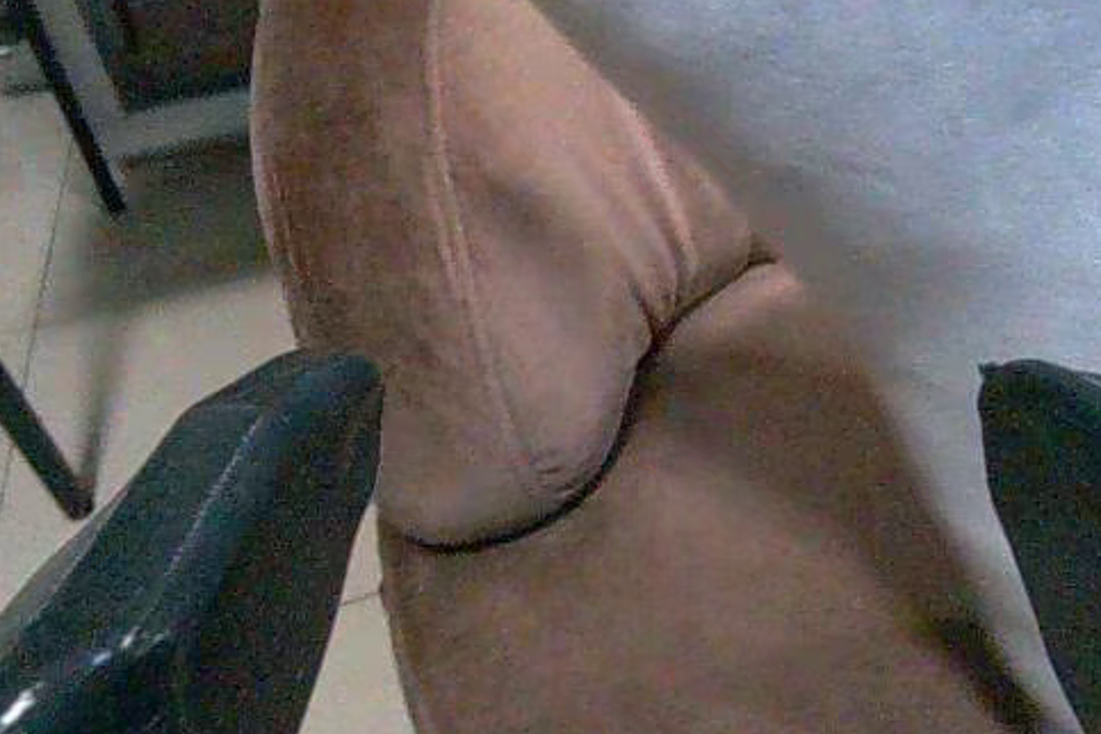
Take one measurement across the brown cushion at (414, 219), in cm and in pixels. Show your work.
Actual size ≈ 24.2 cm
Edges: (255, 66), (619, 417)
Size in pixels = sqrt((619 - 255)^2 + (417 - 66)^2) = 506 px
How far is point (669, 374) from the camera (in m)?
0.56
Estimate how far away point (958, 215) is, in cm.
18.1
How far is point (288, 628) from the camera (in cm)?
7.6
